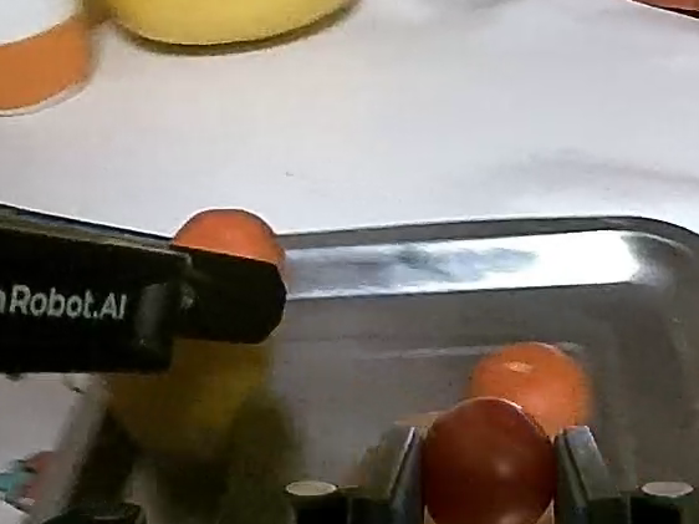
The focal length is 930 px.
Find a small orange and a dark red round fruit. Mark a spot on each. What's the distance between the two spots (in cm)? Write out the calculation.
Small orange: pixel (535, 374), depth ≈ 24.6 cm
Dark red round fruit: pixel (488, 469), depth ≈ 13.1 cm
Gap across the image ≈ 1.3 cm
Depth gap = 24.6 - 13.1 = 11.5 cm
Distance = sqrt(gap across the image^2 + depth gap^2) = sqrt(1.3^2 + 11.5^2) = 11.6 cm
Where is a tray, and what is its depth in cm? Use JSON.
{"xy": [653, 260], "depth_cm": 31.8}
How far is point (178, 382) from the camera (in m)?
0.235
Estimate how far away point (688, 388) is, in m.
0.271
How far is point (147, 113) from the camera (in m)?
0.461
